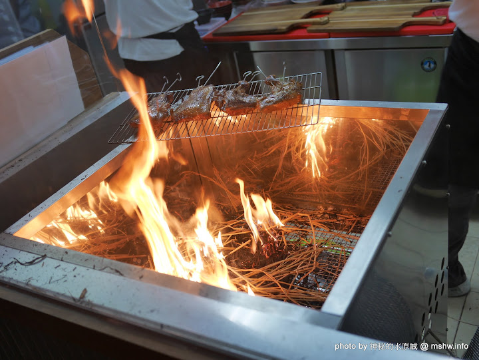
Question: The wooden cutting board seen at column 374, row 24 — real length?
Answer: about 2.2 ft

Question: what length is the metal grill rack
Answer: about 2.6 ft

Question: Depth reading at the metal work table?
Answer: about 10.7 ft

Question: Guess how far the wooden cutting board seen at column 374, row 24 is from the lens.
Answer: about 10.1 ft

